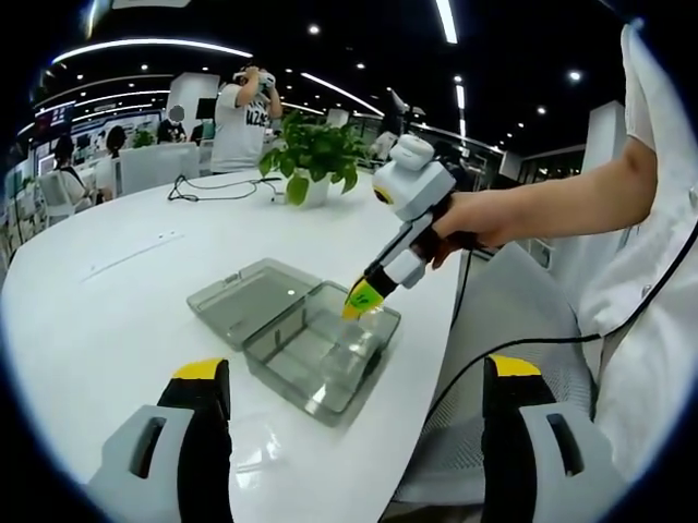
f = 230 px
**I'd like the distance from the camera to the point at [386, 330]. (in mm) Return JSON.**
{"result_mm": 287}

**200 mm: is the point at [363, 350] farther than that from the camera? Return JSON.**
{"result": true}

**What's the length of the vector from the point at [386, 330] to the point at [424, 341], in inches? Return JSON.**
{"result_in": 2.8}

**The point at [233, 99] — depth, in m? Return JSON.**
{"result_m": 0.840}

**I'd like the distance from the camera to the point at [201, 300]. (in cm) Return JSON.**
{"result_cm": 24.6}

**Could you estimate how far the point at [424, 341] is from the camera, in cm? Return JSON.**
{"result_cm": 30.9}

